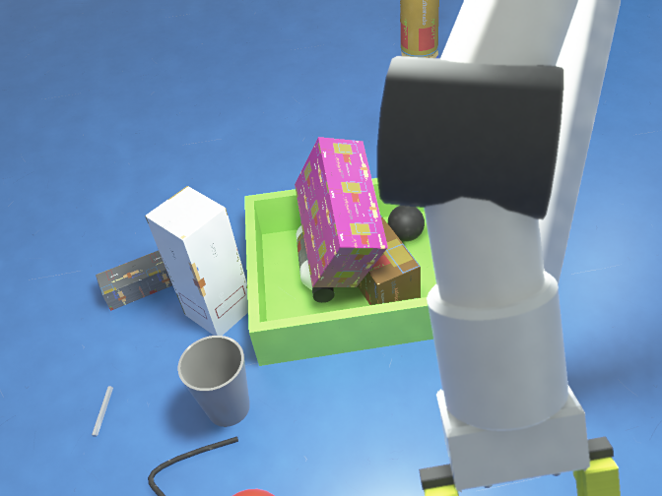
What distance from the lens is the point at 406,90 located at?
266 mm

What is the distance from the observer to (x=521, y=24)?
276 millimetres

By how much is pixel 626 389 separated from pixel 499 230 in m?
0.65

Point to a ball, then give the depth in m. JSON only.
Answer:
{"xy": [406, 222], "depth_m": 0.993}

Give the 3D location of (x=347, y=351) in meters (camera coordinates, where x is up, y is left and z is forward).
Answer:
(-0.140, -0.022, 0.904)

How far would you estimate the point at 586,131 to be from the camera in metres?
0.54

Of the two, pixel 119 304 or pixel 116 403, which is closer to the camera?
pixel 116 403

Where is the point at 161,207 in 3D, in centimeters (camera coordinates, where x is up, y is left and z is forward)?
(5.0, 20.9, 84.4)

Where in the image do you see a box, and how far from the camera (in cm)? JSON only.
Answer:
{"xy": [339, 214], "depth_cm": 83.3}

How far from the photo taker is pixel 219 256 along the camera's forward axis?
0.86m

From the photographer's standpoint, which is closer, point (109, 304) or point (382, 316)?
point (382, 316)

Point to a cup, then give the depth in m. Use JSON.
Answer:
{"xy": [213, 371], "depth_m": 0.850}

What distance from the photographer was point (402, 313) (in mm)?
858

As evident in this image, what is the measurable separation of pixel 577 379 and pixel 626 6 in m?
1.02

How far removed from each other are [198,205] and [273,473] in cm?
33.5

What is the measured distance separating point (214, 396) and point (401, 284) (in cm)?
28.6

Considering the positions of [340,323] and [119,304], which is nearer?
[340,323]

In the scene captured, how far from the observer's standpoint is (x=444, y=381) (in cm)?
31.6

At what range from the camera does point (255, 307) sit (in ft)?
2.88

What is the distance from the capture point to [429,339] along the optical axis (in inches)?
35.61
